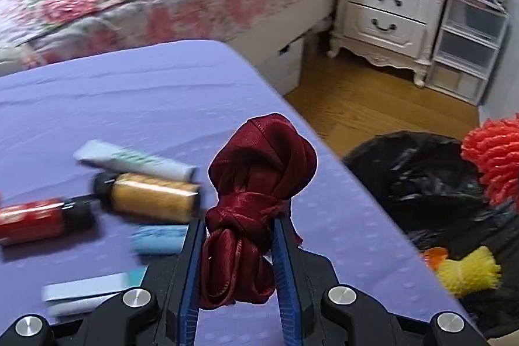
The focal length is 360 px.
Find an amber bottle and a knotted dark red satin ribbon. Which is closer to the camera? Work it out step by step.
Amber bottle: pixel (148, 195), depth: about 20.4 cm
Knotted dark red satin ribbon: pixel (254, 204), depth: about 11.4 cm
Compare the depths: 11.4 < 20.4
Closer to the camera: knotted dark red satin ribbon
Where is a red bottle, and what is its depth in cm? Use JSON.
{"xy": [31, 219], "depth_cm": 18.3}
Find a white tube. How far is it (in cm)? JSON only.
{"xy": [134, 160], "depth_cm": 23.8}
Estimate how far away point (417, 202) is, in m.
0.401
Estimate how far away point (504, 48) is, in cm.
131.3
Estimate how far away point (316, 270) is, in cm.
8.4
